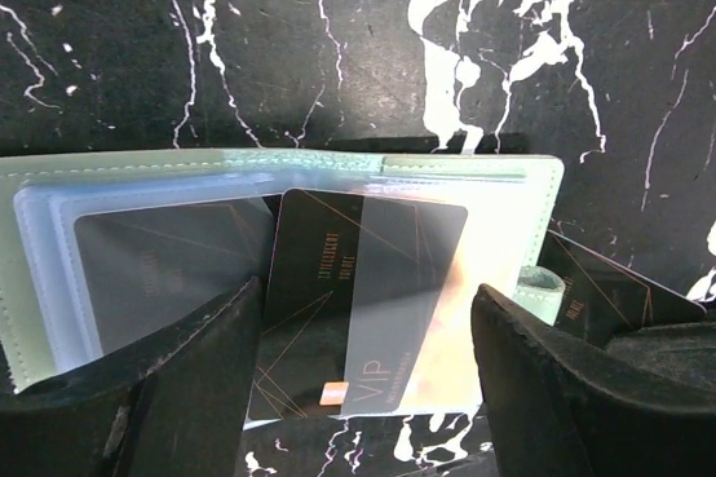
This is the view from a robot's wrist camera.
Tap the dark credit card at (358, 260) on its left side, camera view. Does the dark credit card at (358, 260) end up farther or closer, relative to the black VIP card at (154, 263)?
=> farther
Which direction, as seen by the camera, would carry the black VIP card at (154, 263) away from the dark credit card at (358, 260) rather than toward it: right or left?
=> left
